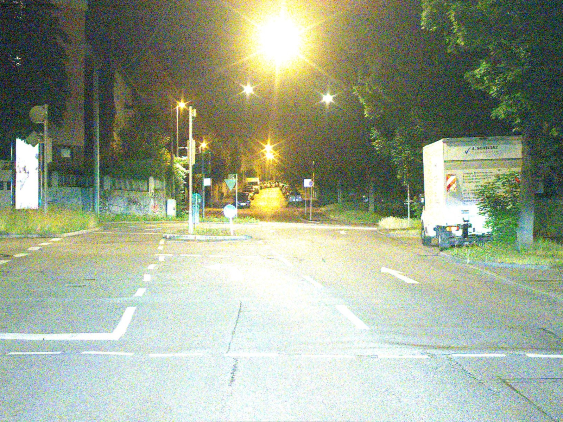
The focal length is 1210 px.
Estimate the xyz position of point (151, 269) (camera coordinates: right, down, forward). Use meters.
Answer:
(-2.53, 1.14, 23.42)

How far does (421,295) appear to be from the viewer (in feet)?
61.4

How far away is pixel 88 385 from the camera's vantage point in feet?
31.7

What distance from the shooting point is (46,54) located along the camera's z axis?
51147 mm

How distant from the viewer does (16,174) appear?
6428cm

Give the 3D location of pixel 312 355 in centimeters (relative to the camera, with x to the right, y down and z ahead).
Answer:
(30, 139, 1170)

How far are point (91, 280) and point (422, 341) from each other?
9392 mm

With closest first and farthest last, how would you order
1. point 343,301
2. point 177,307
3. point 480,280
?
point 177,307 → point 343,301 → point 480,280

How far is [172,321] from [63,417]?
6.35 metres

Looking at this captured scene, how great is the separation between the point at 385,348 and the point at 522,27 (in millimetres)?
15960

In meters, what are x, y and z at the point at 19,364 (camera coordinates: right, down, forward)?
(-2.35, 1.37, 10.83)

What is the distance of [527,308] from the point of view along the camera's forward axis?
16964 millimetres

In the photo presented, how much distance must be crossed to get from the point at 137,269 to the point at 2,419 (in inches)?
604

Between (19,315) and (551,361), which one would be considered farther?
(19,315)

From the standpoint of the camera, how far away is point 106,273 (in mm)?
22300

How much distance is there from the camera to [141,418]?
27.3 feet

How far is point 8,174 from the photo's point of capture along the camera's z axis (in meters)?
63.8

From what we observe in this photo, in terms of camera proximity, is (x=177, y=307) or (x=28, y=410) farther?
(x=177, y=307)

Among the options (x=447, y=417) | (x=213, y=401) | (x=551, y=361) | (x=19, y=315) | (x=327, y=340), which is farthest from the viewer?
(x=19, y=315)

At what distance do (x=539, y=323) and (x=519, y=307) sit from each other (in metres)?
2.01

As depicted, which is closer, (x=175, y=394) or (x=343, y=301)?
(x=175, y=394)

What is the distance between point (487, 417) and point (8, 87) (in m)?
42.4

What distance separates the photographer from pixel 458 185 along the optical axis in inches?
1237
